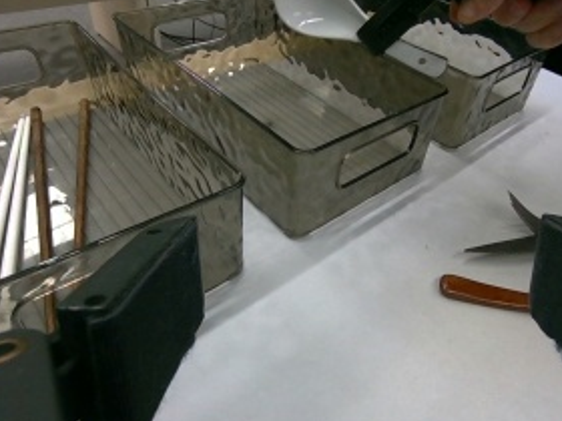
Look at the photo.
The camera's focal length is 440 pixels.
Question: Please report the distance between the lens and the spoon bowl at 320,3.
a. 32 cm
b. 50 cm
Answer: a

Question: Please report the distance between the lens and pixel 446,37.
a. 76 cm
b. 34 cm
c. 23 cm
d. 51 cm
Answer: d

Question: Please report the distance between the lens and pixel 59,283.
a. 20 cm
b. 11 cm
c. 35 cm
d. 61 cm
Answer: a

Question: Please report the distance between the lens and pixel 47,35.
a. 104 cm
b. 62 cm
c. 37 cm
Answer: c

Question: Please report the distance between the lens and pixel 400,347.
a. 25 cm
b. 46 cm
Answer: a

Question: Please report the distance between the lens and pixel 73,311.
a. 6 cm
b. 31 cm
c. 18 cm
d. 11 cm
Answer: a

